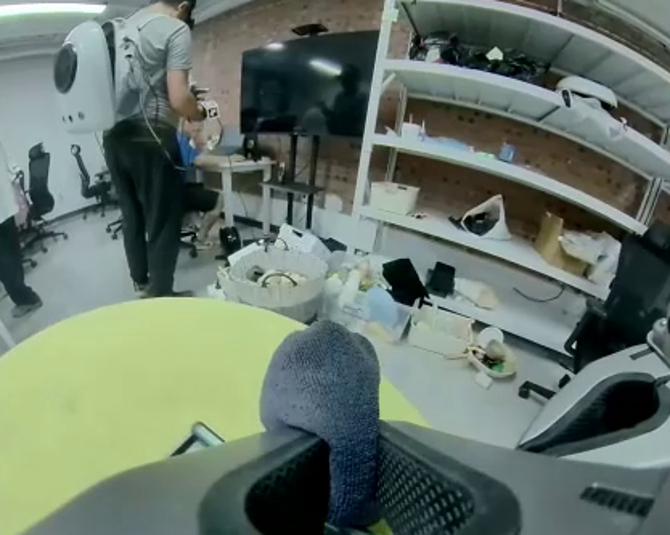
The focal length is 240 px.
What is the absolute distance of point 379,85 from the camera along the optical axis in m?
1.253

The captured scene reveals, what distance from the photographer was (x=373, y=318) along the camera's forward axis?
1333 mm

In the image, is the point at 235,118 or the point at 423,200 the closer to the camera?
the point at 423,200

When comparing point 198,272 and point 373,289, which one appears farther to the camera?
point 198,272

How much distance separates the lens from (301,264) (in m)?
1.318

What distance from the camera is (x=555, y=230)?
3.632 feet

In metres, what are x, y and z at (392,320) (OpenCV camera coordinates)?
(0.312, 0.284, 1.271)

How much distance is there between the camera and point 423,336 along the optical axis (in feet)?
4.311

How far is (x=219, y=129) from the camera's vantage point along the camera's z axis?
272.2 cm

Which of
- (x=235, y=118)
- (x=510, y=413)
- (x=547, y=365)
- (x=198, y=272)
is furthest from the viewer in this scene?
(x=235, y=118)

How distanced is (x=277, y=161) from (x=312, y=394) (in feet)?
8.756

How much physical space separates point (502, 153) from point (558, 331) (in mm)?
1292

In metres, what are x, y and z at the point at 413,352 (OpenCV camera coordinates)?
(0.453, 0.486, 1.302)

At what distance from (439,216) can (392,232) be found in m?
0.541

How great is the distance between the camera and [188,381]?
210mm

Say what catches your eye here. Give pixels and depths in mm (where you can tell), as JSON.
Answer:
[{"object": "cloth", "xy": [325, 394], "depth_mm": 83}, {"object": "box", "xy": [198, 441]}]

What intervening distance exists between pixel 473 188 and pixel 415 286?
1.078 meters

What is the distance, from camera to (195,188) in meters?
2.041
